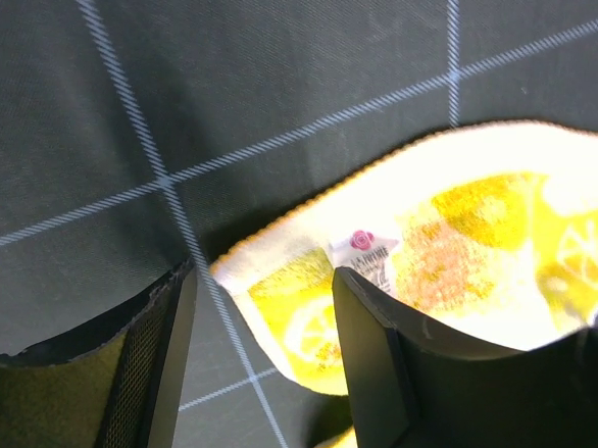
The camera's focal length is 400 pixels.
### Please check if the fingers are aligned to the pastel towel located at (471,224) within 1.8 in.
no

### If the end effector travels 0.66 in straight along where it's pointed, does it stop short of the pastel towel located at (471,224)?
yes

